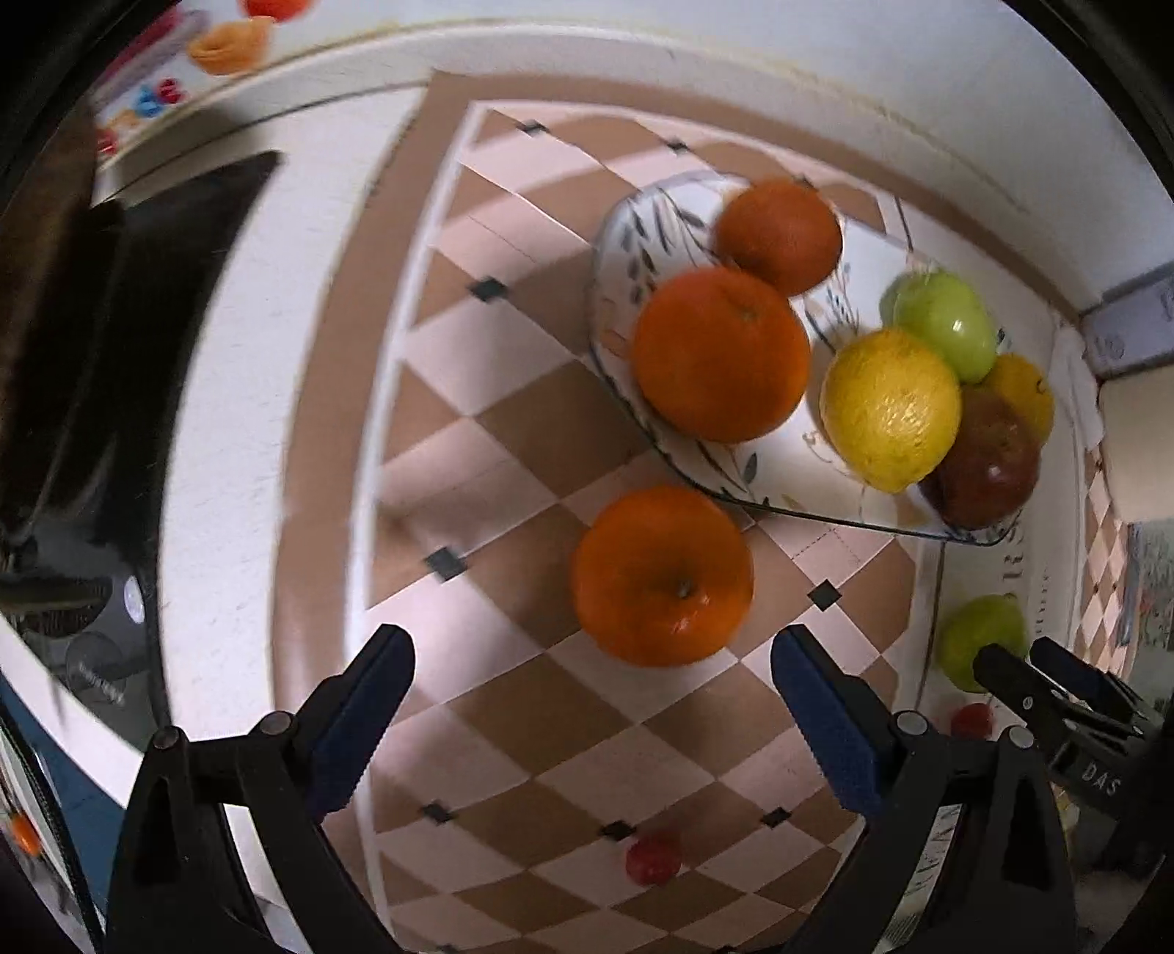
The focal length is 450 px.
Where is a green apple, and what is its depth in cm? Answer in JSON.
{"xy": [935, 306], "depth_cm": 14.4}
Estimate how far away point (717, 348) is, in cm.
12.7
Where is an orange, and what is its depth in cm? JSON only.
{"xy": [662, 571], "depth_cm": 13.0}
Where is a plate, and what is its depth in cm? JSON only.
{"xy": [654, 236], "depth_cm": 17.0}
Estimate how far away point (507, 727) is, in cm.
16.8
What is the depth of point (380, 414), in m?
0.173
